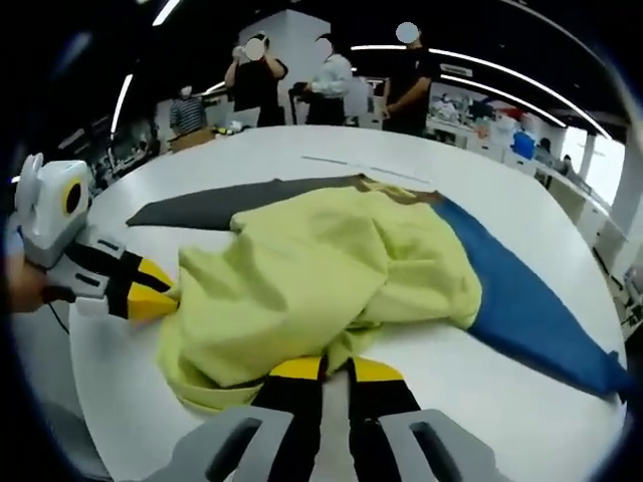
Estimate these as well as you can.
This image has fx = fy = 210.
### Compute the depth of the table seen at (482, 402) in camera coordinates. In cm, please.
Around 8.8 cm.

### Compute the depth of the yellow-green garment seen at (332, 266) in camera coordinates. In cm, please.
Around 13.9 cm.

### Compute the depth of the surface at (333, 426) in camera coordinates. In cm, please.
Around 9.0 cm.

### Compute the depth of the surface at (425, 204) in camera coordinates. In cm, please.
Around 25.8 cm.

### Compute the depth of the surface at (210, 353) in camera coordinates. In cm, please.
Around 9.4 cm.

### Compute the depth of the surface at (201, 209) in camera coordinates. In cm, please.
Around 27.8 cm.

